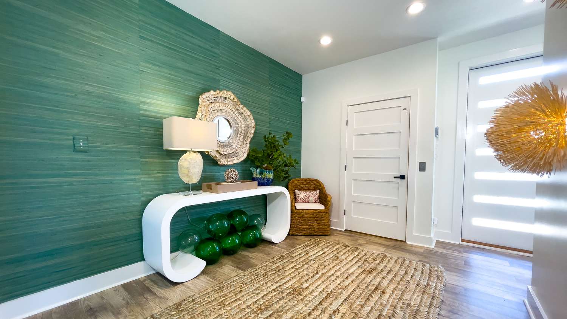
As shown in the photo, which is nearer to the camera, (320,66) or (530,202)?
(530,202)

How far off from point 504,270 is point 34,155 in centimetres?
418

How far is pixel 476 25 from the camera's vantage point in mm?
2510

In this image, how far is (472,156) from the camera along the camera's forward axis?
2.94 metres

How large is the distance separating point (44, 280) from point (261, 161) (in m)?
2.14

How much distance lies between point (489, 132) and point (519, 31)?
3171 millimetres

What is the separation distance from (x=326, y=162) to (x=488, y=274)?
2.31 meters

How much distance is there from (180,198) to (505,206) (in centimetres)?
380

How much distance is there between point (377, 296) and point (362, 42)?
290cm

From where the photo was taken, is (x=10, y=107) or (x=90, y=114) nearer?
(x=10, y=107)

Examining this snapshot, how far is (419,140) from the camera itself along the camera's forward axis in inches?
114

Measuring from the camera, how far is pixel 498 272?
6.98ft

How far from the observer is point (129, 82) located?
6.41 feet

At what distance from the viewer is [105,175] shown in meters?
1.81

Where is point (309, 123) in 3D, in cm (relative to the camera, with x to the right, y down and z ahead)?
(47, -66, 394)

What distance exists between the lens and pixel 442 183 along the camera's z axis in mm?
3062

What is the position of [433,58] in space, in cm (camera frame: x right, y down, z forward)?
(193, -130, 279)

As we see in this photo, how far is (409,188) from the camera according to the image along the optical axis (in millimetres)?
2936

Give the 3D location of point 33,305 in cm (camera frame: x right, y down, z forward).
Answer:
(-174, 102, 151)

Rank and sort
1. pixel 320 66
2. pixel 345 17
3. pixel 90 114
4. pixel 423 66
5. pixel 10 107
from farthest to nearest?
pixel 320 66 → pixel 423 66 → pixel 345 17 → pixel 90 114 → pixel 10 107

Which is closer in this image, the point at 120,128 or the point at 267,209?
the point at 120,128

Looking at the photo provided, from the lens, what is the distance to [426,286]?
6.04 ft

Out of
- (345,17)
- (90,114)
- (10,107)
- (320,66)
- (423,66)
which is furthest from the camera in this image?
(320,66)
